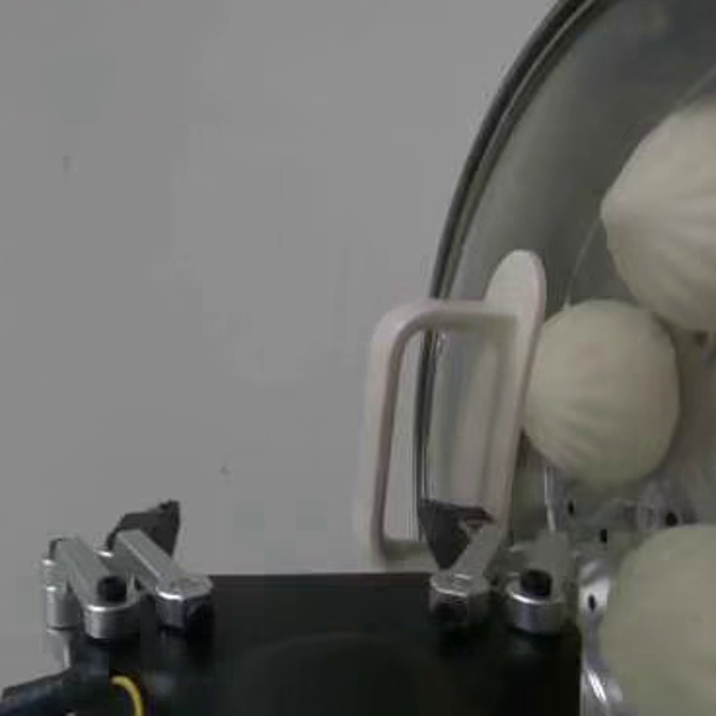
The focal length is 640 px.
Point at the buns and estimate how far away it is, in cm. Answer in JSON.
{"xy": [600, 390], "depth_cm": 26.5}
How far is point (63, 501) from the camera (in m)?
0.505
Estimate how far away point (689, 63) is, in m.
0.231
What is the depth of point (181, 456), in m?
0.507
